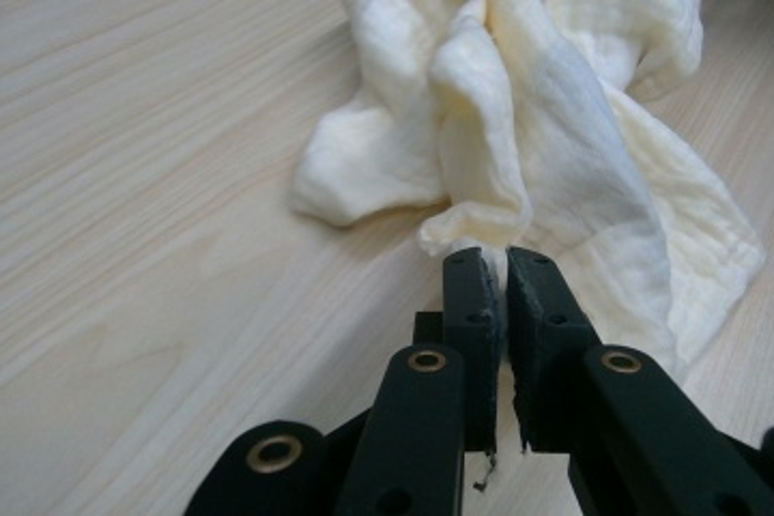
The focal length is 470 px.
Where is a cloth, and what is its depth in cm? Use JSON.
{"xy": [493, 123], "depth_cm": 11.9}
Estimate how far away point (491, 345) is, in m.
0.078
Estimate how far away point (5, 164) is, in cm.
15.6
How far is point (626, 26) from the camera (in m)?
0.165
